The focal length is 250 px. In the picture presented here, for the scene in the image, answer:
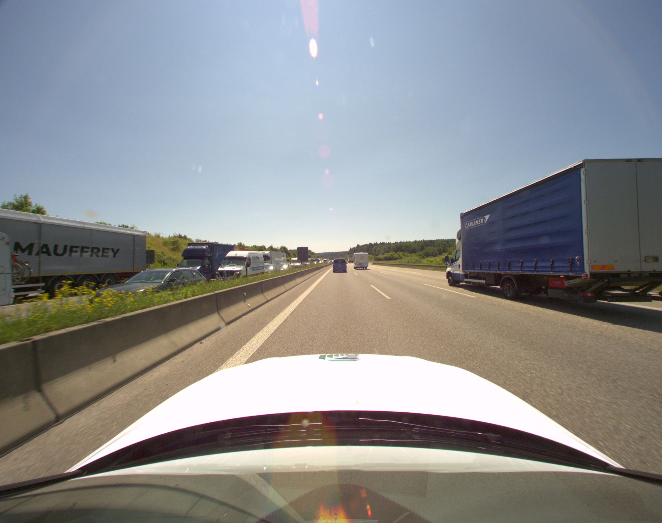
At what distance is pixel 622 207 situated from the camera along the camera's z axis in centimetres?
548

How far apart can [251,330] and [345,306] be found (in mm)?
3484

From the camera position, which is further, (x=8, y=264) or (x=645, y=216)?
(x=8, y=264)

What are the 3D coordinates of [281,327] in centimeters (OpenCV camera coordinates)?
(-126, 154, 576)

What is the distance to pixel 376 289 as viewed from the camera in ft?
41.6

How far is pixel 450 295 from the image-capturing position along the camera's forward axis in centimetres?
1017

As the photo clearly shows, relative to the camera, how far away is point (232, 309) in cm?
653

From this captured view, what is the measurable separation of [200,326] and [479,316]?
6585mm

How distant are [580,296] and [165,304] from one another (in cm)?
1013

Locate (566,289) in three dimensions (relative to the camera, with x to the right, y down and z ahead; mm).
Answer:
(8032, 998, 8612)

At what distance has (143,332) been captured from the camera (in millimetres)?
3699

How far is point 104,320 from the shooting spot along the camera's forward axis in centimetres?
311

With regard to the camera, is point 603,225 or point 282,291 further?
point 282,291

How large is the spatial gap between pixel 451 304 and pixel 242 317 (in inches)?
257

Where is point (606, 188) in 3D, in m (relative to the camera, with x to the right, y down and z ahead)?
(6.32, -1.65, 5.77)

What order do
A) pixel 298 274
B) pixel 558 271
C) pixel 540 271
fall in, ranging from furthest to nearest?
pixel 298 274 > pixel 540 271 > pixel 558 271

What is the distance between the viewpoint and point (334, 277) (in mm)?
22369

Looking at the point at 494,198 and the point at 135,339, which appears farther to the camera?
the point at 494,198

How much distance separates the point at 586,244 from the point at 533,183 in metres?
2.67

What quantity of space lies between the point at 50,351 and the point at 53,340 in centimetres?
11

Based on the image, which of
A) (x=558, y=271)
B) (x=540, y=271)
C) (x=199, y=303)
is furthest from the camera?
(x=540, y=271)

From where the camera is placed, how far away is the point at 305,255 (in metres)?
28.5

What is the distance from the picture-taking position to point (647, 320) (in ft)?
18.9
